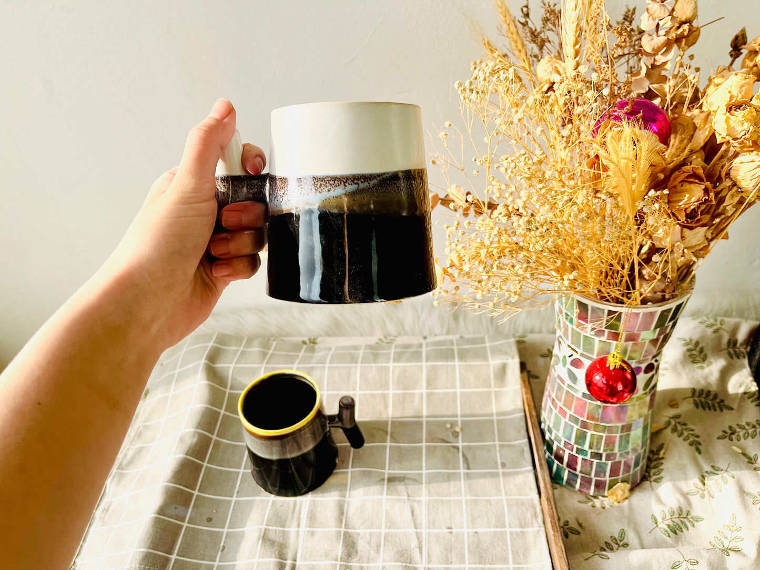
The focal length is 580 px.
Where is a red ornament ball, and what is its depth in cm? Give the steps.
Pixel: (610, 380)
Edge pixels: (586, 373), (635, 388)
Apparent span = sqrt((635 - 586)**2 + (388 - 373)**2) = 51 px
Actual span ~ 4.8 cm
Distance = focal length * actual span / apparent span = 580 * 4.8 / 51 = 54.6 cm
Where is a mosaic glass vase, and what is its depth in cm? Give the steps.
Pixel: (593, 421)
Edge pixels: (582, 491), (620, 305)
Apparent span = sqrt((620 - 582)**2 + (491 - 305)**2) = 190 px
Actual span ~ 19.4 cm
Distance = focal length * actual span / apparent span = 580 * 19.4 / 190 = 59.2 cm
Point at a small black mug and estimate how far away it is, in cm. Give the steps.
Pixel: (293, 433)
Edge pixels: (274, 372), (311, 490)
Apparent span = sqrt((311 - 274)**2 + (490 - 372)**2) = 124 px
Actual span ~ 13.1 cm
Distance = focal length * actual span / apparent span = 580 * 13.1 / 124 = 61.3 cm
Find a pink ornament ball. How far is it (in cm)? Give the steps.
Pixel: (639, 117)
Edge pixels: (606, 110), (669, 123)
Apparent span = sqrt((669 - 606)**2 + (123 - 110)**2) = 64 px
Actual span ~ 4.8 cm
Distance = focal length * actual span / apparent span = 580 * 4.8 / 64 = 43.5 cm
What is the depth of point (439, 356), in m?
0.772
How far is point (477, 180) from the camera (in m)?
0.745
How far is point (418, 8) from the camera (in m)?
0.634
